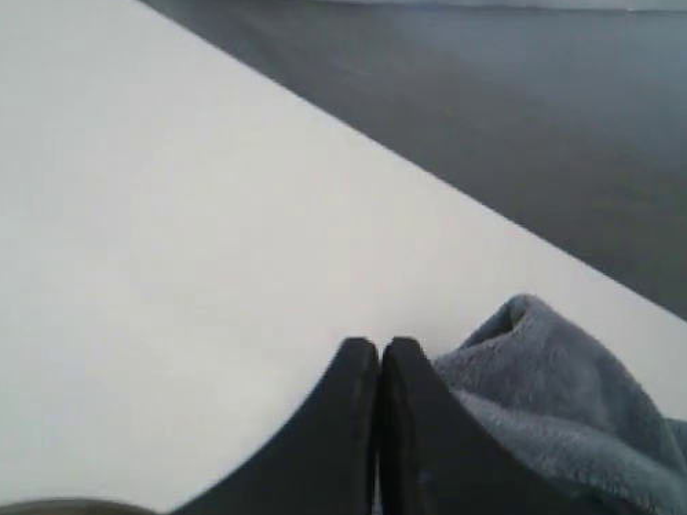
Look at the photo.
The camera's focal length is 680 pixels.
A string stretched from the spot at (x=616, y=174) to the spot at (x=625, y=59) would measure 6 inches.
Along the camera's viewing axis, the spot at (x=632, y=51) is 27 inches out.
The spot at (x=616, y=174) lies at roughly 31 inches from the camera.
The real-world distance between the spot at (x=581, y=382) and the spot at (x=14, y=205) is approximately 15 inches.
The camera's distance to the spot at (x=14, y=205) comes out to 19 inches.
